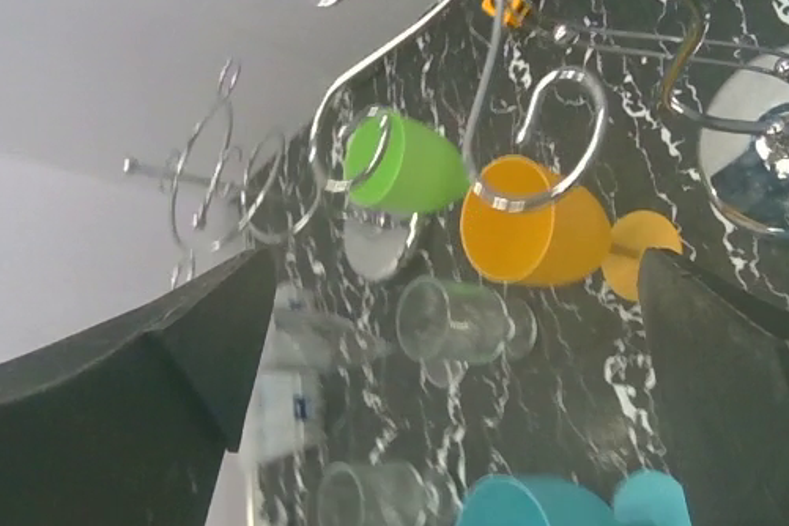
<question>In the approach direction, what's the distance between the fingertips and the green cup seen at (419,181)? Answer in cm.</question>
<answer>Estimated 27.5 cm.</answer>
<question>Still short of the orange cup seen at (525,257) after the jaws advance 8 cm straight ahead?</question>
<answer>yes</answer>
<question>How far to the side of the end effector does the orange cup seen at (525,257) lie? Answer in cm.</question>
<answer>5.1 cm right, approximately.</answer>
